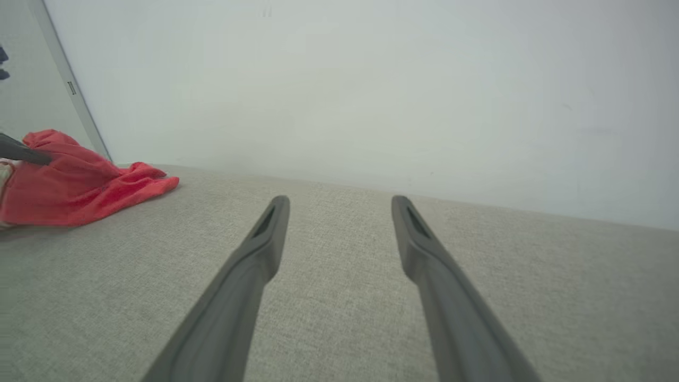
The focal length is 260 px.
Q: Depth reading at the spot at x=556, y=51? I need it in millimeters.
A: ~352 mm
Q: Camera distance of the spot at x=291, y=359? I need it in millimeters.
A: ~158 mm
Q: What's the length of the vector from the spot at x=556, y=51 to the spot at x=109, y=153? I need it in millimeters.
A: ~1214 mm
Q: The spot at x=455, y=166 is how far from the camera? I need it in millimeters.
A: ~472 mm
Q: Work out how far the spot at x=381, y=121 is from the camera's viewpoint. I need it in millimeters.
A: ~486 mm
